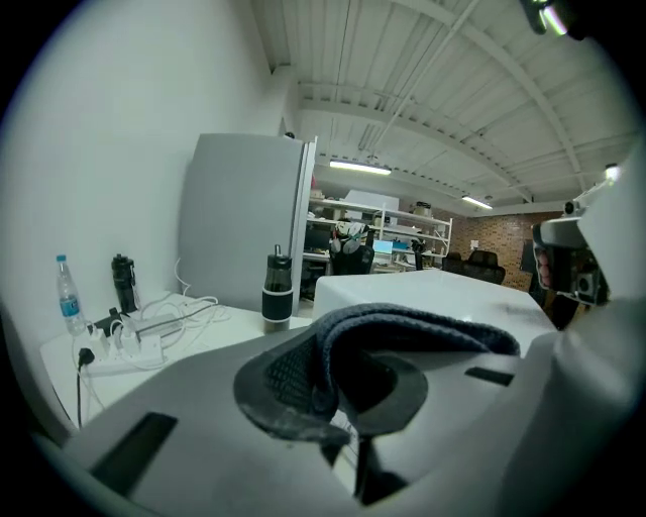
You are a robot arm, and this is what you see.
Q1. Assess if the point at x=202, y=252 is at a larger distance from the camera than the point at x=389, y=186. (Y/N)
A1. N.

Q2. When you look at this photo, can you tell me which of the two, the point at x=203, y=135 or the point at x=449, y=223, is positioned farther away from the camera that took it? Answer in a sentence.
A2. In terms of distance to the camera, between the point at x=203, y=135 and the point at x=449, y=223 the larger belongs to the point at x=449, y=223.

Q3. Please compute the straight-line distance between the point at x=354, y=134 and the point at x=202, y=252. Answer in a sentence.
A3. A straight line from the point at x=354, y=134 to the point at x=202, y=252 would be 286 centimeters long.

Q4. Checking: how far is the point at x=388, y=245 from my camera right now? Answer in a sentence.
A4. Seen from the camera, the point at x=388, y=245 lies at a depth of 265 centimeters.

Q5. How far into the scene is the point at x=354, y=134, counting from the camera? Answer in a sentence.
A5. In camera coordinates, the point at x=354, y=134 has a depth of 223 centimeters.

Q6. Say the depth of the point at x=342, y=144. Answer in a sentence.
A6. From the lens, the point at x=342, y=144 is about 260 centimeters away.

